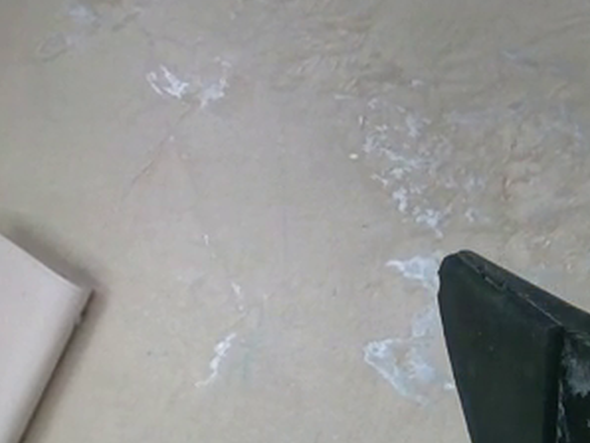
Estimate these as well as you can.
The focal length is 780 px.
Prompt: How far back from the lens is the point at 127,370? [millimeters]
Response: 365

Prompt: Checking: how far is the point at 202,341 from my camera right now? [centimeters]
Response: 35.4

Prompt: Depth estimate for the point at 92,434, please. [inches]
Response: 14.4

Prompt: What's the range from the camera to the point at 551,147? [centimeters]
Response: 31.5

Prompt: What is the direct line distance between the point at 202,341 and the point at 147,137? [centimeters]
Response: 10.4

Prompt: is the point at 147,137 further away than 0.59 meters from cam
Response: nope

